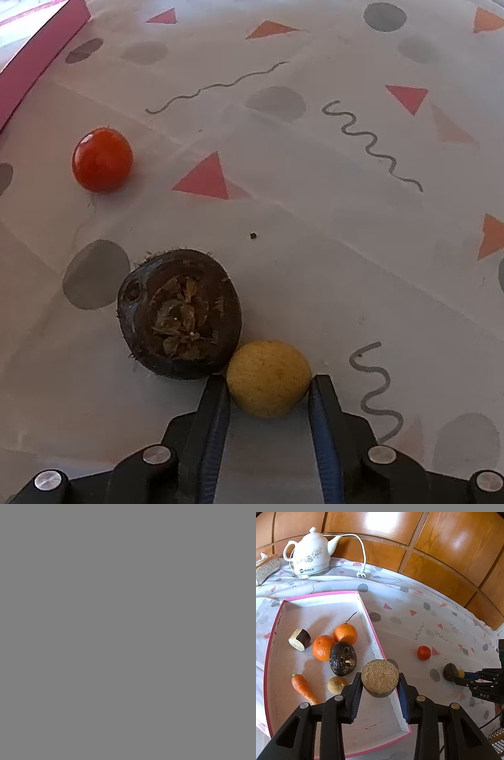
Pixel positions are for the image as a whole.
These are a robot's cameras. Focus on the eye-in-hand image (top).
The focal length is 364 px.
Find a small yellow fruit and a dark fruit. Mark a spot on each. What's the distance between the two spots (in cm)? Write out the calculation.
Small yellow fruit: pixel (271, 373), depth ≈ 10.6 cm
Dark fruit: pixel (179, 314), depth ≈ 11.0 cm
Offset in the image plane ≈ 3.3 cm
Depth offset = 11.0 − 10.6 = 0.4 cm
Straight-line distance = √(offset in the image plane² + depth offset²) = √(3.3² + 0.4²) = 3.3 cm
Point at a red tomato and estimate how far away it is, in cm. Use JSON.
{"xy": [103, 160], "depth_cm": 13.6}
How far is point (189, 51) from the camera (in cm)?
18.6
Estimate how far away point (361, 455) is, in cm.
8.0
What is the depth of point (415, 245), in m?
0.139
